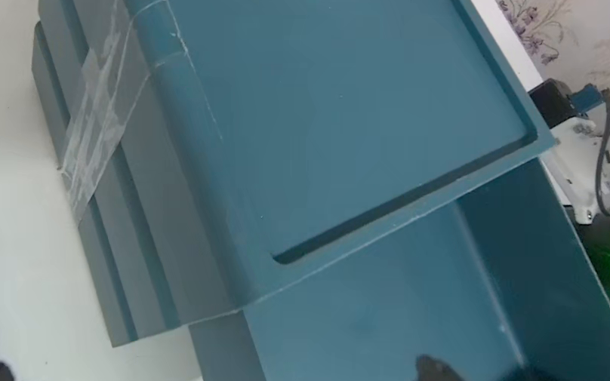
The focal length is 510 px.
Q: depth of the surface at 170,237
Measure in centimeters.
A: 20.4
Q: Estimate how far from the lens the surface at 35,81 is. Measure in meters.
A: 0.351
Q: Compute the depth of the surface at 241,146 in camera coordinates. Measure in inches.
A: 7.4
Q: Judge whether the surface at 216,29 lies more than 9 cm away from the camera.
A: Yes.
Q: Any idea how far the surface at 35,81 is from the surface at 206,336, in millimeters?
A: 248
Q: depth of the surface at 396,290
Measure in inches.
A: 11.7
